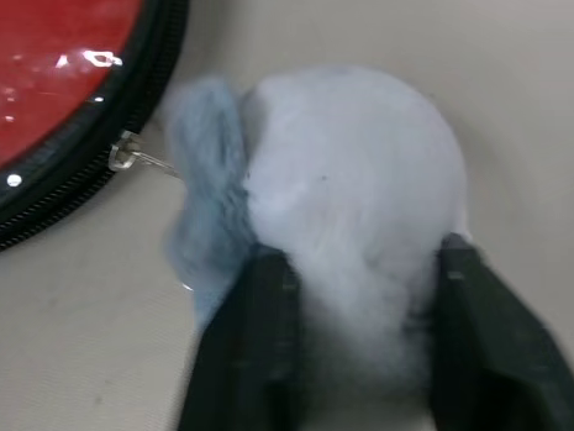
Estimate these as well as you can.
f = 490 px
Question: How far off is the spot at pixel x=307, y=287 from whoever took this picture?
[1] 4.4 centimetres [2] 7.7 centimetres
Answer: [2]

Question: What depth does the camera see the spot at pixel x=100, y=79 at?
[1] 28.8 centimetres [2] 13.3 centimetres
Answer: [2]

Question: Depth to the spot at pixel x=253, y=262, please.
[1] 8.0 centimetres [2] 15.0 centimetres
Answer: [1]

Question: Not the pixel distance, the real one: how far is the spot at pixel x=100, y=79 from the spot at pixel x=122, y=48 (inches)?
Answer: 0.4 inches

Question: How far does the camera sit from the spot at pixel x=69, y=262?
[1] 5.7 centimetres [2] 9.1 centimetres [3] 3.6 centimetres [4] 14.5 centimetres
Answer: [4]

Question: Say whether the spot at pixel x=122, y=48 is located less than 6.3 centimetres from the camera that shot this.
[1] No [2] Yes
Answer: [1]

